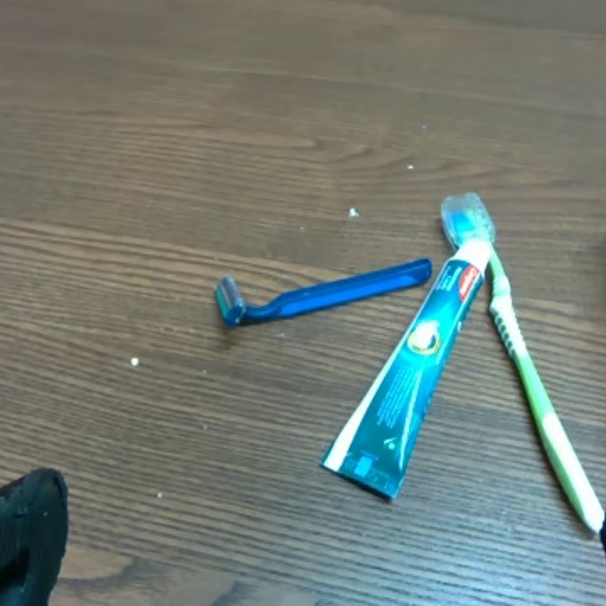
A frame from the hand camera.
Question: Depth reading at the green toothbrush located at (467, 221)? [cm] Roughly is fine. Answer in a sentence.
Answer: From where the picture was taken, the green toothbrush located at (467, 221) is about 31 cm away.

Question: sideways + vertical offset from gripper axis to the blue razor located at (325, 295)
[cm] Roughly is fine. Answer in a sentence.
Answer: The sideways and vertical offset from the gripper's axis to the blue razor located at (325, 295) is 1 cm to the left and 5 cm down.

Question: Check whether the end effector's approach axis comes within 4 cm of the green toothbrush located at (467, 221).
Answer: nope

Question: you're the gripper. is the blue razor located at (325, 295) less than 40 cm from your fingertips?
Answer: yep

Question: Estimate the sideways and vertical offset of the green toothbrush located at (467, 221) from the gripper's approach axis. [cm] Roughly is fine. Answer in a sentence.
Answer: The in-plane displacement from the gripper axis to the green toothbrush located at (467, 221) amounts to 7 cm to the right and 2 cm down.

